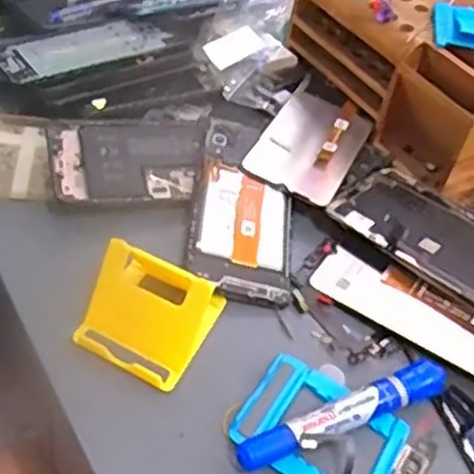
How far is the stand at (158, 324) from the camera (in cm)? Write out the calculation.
Edge pixels: (93, 288), (204, 342)
True size across the line of sight ≈ 7.6 cm
Apparent size = √((204 - 93)² + (342 - 288)²) = 123 px
Focal length ≈ 740 px
Depth = focal length × true size / apparent size = 740 × 7.6 / 123 = 45.7 cm
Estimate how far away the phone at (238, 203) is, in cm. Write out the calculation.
Edge pixels: (256, 128), (231, 298)
True size across the line of sight ≈ 12.4 cm
Apparent size = √((256 - 231)² + (298 - 128)²) = 172 px
Depth = focal length × true size / apparent size = 740 × 12.4 / 172 = 53.3 cm
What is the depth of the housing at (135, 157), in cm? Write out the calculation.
Edge pixels: (49, 160), (202, 160)
True size across the line of sight ≈ 11.6 cm
Apparent size = 202 - 49 = 153 px
Depth = focal length × true size / apparent size = 740 × 11.6 / 153 = 56.1 cm
